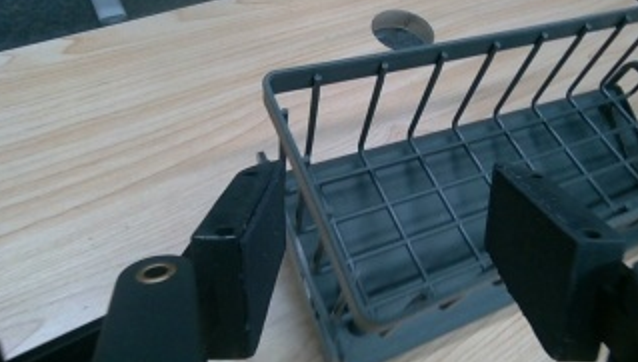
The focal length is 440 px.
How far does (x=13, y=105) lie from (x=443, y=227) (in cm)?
25.0

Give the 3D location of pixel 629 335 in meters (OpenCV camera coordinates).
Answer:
(0.046, 0.023, 0.061)

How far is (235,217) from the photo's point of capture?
79 millimetres

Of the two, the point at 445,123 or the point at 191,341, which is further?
the point at 445,123

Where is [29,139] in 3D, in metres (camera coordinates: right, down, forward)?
(-0.158, -0.023, 0.246)

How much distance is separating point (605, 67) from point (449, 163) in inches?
8.24

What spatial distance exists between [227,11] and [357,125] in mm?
135

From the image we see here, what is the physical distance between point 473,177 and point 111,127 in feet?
0.67

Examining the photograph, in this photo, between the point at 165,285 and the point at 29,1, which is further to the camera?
the point at 29,1

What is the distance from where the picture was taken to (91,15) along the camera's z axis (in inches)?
46.24

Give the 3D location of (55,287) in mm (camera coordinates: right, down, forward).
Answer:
(-120, 48, 207)

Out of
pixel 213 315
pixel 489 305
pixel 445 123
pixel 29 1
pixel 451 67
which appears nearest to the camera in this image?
pixel 213 315

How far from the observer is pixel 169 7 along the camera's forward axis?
1229 millimetres

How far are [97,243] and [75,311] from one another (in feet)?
0.11

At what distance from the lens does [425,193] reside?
0.22m

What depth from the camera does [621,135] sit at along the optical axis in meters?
0.25

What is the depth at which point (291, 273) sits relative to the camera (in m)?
0.22

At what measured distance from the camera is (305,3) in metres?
0.33

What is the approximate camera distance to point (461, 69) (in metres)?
0.31

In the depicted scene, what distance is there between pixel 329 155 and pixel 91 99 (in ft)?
0.48

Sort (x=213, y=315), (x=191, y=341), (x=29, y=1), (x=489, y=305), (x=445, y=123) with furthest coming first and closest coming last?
(x=29, y=1) → (x=445, y=123) → (x=489, y=305) → (x=213, y=315) → (x=191, y=341)

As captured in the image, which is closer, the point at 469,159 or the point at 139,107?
the point at 469,159

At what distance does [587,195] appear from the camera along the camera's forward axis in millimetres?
229
